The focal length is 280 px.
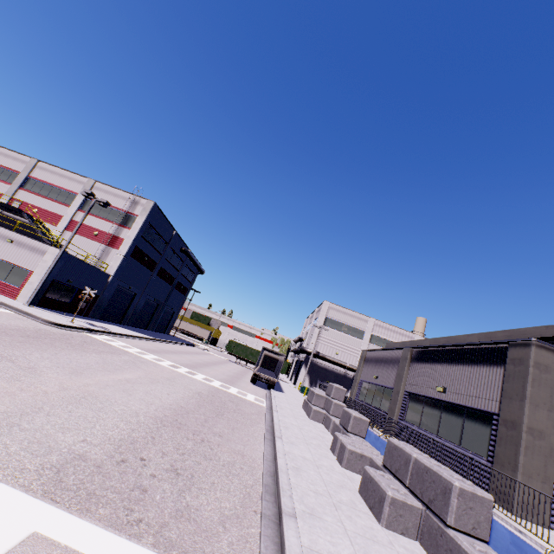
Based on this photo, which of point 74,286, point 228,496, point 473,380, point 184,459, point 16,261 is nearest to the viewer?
point 228,496

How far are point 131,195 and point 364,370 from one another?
1284 inches

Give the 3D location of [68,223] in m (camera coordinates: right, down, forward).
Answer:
(-24.38, -6.23, 32.44)

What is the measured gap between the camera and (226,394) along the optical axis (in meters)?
18.4

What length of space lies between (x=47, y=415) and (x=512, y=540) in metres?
11.0

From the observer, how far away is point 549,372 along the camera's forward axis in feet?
28.3

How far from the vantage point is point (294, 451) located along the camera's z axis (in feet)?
35.5

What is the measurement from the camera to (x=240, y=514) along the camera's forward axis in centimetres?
589

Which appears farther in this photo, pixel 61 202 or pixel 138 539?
pixel 61 202

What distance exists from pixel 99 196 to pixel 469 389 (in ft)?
130

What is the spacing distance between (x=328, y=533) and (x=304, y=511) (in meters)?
0.72

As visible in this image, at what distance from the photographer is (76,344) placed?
15.8 meters

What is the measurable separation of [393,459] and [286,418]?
812cm

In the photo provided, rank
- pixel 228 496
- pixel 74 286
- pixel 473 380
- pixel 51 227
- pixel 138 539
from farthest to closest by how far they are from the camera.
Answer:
pixel 51 227 → pixel 74 286 → pixel 473 380 → pixel 228 496 → pixel 138 539

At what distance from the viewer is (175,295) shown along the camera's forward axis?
4994 cm

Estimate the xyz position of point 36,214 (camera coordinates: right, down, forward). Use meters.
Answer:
(-25.76, -6.73, 29.70)

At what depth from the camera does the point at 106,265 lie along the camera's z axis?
3130 centimetres

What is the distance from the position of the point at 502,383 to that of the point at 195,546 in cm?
1060

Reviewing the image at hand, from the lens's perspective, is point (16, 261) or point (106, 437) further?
point (16, 261)

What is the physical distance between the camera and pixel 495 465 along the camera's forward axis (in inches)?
340

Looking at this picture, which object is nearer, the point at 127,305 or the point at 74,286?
the point at 74,286

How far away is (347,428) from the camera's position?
14.8m

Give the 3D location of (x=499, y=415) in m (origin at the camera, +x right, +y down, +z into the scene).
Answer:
(7.34, 4.54, 9.12)
